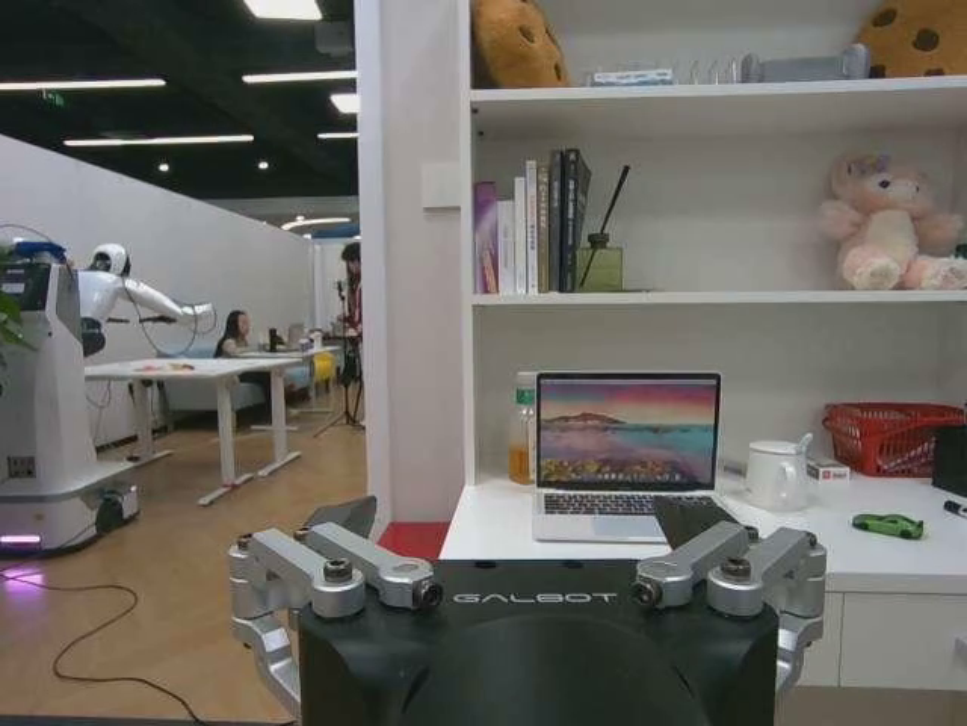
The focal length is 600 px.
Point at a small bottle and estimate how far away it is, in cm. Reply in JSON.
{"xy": [522, 419], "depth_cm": 108.8}
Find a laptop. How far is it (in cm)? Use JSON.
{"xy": [626, 439], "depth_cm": 100.0}
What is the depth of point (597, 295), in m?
1.038
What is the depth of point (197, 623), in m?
2.070
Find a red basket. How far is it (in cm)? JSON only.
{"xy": [881, 439], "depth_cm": 109.6}
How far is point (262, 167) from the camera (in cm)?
666.2
